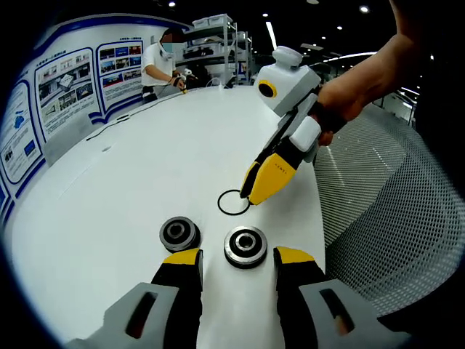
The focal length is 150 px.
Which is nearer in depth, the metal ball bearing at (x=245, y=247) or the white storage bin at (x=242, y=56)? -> the metal ball bearing
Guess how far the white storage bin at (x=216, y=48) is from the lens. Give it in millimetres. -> 1797 millimetres
